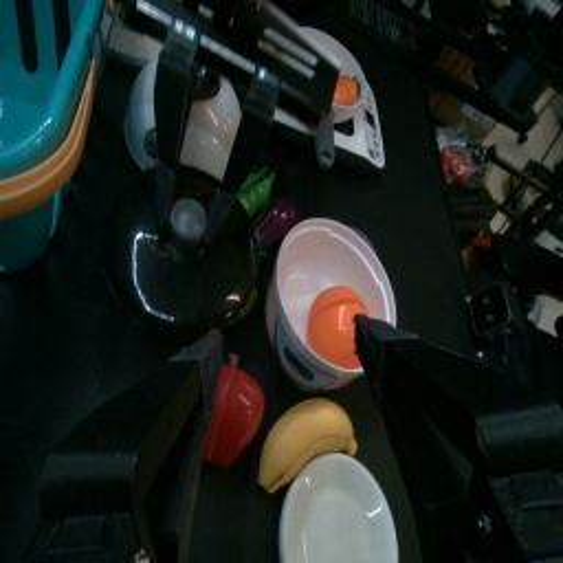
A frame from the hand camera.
1. How far away from the viewer does pixel (75, 341) sit?
A. 160 millimeters
B. 249 millimeters
B. 249 millimeters
2. How far away from the viewer does pixel (240, 513) sit?
A. 246 millimeters
B. 114 millimeters
A. 246 millimeters
3. How far away from the viewer does pixel (40, 84) sit?
A. 67 millimeters
B. 146 millimeters
C. 316 millimeters
D. 688 millimeters
C. 316 millimeters
4. How far away from the viewer does pixel (102, 192) sit?
A. 457 millimeters
B. 300 millimeters
B. 300 millimeters
5. How far away from the viewer does pixel (500, 319) sit?
A. 41 millimeters
B. 377 millimeters
C. 180 millimeters
D. 86 millimeters
B. 377 millimeters
